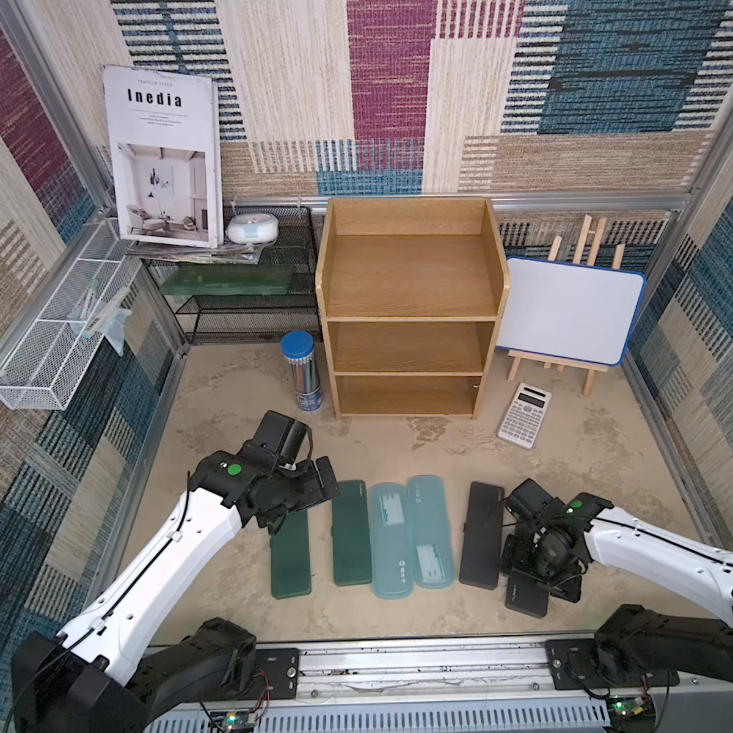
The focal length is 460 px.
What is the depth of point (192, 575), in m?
0.479
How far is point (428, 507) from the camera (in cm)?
92.4
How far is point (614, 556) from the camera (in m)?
0.574
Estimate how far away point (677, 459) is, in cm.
104.4
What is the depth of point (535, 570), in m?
0.747
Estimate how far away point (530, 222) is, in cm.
102.9
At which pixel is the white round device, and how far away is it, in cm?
(242, 228), 87.8 cm
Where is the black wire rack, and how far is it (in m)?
(279, 295), 0.959 m
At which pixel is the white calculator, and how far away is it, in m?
(523, 422), 1.042 m
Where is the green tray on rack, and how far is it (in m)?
(188, 280), 1.008 m
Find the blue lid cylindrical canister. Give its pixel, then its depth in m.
(297, 347), 0.938 m
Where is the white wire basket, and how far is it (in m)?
(39, 374), 0.709 m
